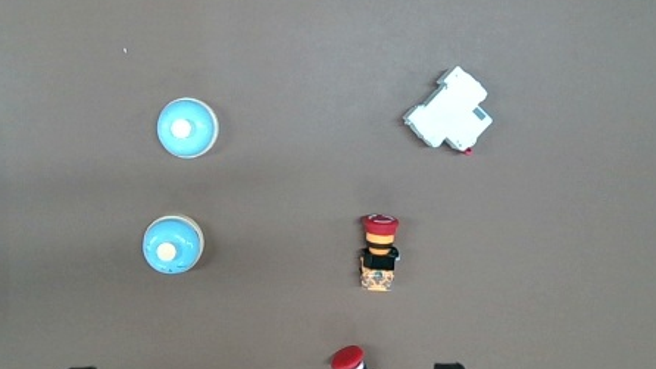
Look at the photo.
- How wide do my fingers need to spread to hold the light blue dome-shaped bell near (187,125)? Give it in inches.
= 2.4
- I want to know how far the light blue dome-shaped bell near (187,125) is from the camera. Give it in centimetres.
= 56.8
